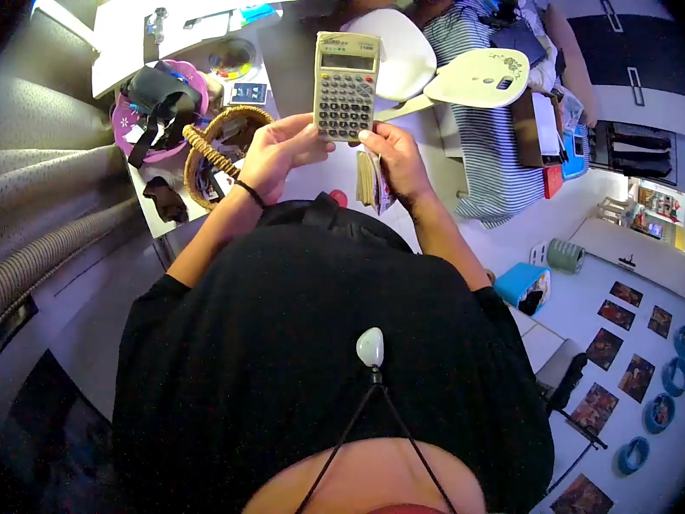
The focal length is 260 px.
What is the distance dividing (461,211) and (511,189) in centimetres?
33.2

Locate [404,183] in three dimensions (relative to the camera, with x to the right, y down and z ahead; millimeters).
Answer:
(70, -83, 284)

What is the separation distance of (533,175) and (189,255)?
1658 mm

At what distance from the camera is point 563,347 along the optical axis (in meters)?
1.056

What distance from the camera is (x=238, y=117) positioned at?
1.721ft

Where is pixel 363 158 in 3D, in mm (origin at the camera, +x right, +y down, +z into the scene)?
(23, -108, 274)

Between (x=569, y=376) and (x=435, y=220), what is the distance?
1.578m

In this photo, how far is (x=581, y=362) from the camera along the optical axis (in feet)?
3.342

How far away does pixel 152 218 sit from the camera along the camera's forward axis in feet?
1.859

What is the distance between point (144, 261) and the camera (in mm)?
926

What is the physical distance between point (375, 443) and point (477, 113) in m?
1.408

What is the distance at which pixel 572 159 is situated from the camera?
4.057ft

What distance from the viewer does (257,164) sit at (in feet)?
0.859

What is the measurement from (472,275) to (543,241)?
243.7 cm

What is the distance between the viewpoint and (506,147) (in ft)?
3.478

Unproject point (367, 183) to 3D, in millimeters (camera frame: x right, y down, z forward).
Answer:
(27, -79, 276)

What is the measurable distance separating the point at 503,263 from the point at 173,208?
7.528 feet

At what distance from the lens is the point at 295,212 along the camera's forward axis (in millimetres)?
303
